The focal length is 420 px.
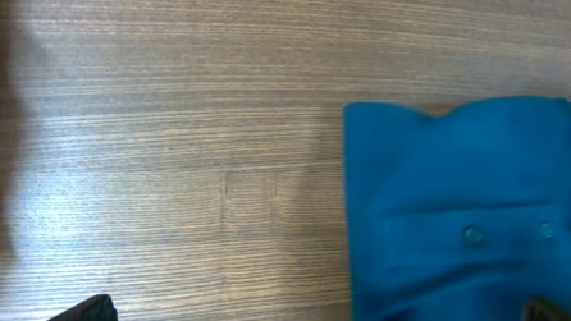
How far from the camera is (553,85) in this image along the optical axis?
0.366 m

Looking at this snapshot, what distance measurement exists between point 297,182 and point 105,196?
135 millimetres

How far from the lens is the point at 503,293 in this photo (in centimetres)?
30.5

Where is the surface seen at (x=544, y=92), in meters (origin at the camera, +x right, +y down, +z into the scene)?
(0.239, -0.063, 0.363)

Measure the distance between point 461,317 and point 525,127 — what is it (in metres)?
0.163

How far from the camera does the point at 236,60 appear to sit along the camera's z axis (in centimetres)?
31.8

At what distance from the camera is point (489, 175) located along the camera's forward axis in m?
0.322

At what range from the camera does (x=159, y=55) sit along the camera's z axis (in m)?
0.310

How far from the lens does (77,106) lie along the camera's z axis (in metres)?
0.298

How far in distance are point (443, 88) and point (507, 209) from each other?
11.3 cm

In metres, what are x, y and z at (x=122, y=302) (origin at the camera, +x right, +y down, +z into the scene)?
(-0.111, 0.097, 0.291)

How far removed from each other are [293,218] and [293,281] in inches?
1.88

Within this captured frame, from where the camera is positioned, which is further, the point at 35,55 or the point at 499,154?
the point at 499,154

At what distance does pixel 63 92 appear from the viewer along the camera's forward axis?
0.297 m

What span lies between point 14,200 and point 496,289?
34.8 cm

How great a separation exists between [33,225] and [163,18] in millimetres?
167

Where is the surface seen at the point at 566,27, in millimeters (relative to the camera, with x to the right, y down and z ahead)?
(268, -127, 373)

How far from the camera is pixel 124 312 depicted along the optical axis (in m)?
0.290

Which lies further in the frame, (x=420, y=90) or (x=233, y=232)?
(x=420, y=90)

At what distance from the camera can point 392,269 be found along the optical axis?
0.307 m
